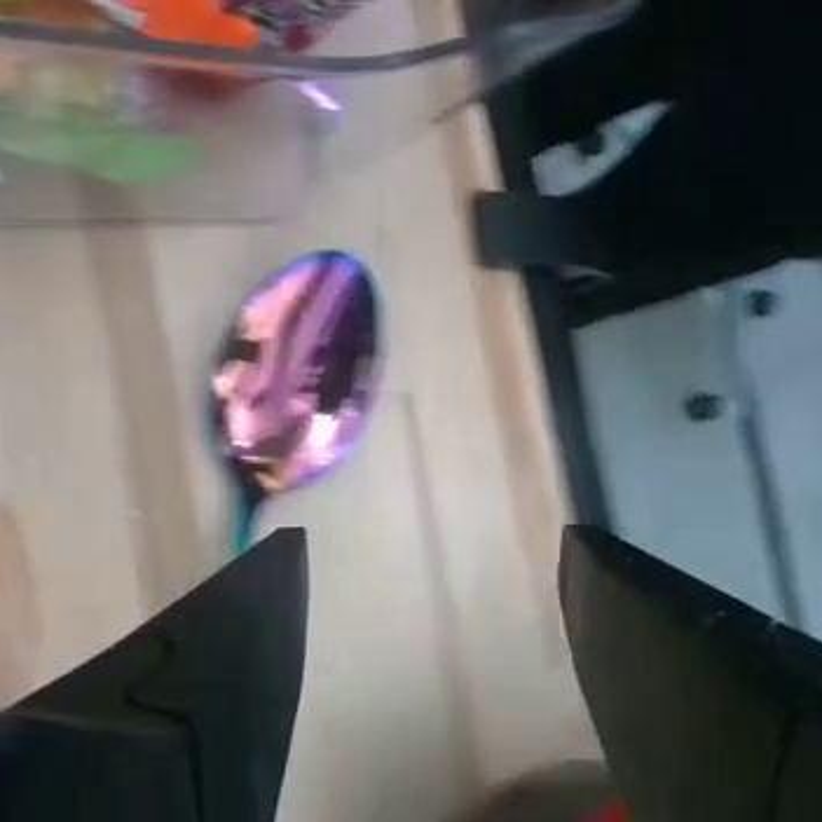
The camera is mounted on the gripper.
[INFO] the iridescent spoon camera distance (centimetres): 19.4
[INFO] end effector centering move for the iridescent spoon (centimetres): 3.1 left, 0.2 up
